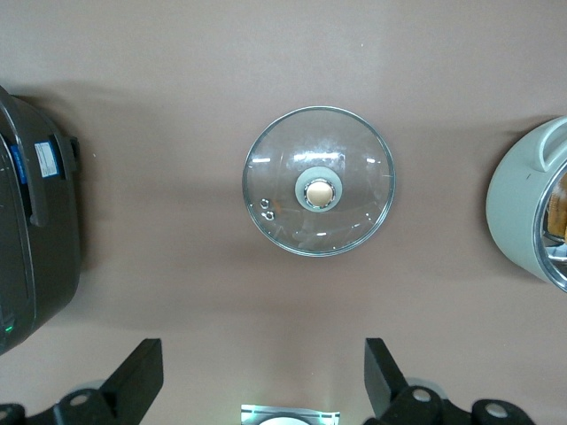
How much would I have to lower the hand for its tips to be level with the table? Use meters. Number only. 0.399
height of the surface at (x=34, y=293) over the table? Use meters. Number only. 0.150
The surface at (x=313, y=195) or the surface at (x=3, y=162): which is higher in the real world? surface at (x=3, y=162)
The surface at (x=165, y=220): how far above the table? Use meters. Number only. 0.000
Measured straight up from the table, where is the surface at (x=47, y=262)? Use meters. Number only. 0.122
